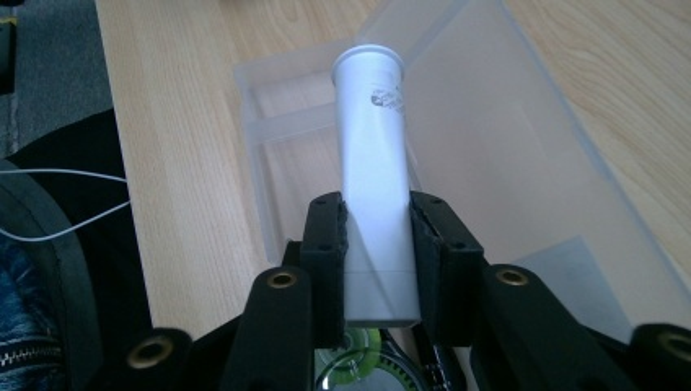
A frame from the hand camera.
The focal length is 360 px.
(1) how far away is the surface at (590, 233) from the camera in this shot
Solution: Estimated at 17.3 cm.
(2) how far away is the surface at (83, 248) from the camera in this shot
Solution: Estimated at 25.5 cm.
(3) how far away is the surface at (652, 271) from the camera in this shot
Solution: Estimated at 16.5 cm.
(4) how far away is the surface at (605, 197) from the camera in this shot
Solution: Estimated at 18.0 cm.
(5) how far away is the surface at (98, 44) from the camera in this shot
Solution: Estimated at 113.1 cm.
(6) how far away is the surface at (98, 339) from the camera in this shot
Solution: Estimated at 22.7 cm.
